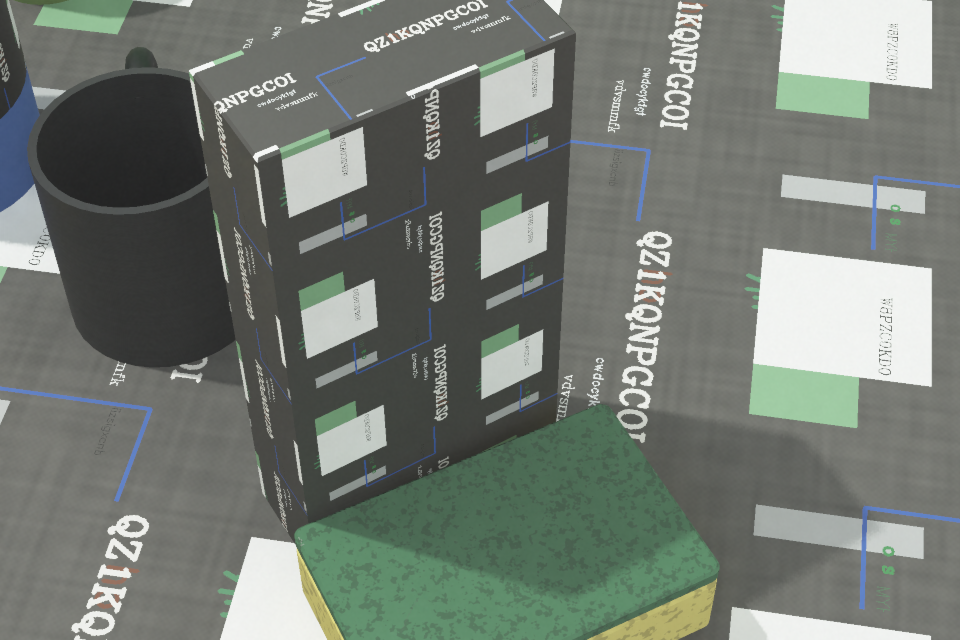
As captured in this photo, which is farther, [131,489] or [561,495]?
[131,489]

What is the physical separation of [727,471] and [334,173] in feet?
0.69

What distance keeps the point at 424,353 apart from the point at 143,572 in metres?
0.13

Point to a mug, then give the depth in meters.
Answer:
(140, 255), 0.555 meters

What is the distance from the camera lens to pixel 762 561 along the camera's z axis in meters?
0.55

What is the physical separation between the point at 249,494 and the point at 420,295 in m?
0.13

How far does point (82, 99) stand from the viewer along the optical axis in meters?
0.58

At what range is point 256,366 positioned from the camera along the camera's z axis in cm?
49.3

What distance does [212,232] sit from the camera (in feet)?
1.84

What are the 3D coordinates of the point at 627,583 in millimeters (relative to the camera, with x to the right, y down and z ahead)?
(43, 77, 503)

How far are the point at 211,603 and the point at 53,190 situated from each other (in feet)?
0.46

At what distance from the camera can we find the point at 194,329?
588 mm

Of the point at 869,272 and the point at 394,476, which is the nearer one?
the point at 394,476

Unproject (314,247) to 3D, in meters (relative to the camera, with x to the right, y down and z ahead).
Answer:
(-0.042, -0.018, 0.434)

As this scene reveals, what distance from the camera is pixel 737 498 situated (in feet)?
1.84

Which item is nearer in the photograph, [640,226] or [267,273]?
[267,273]

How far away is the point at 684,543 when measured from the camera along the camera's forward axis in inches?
20.15

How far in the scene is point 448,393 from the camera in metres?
0.51

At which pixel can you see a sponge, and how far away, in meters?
(516, 548), 0.511 meters
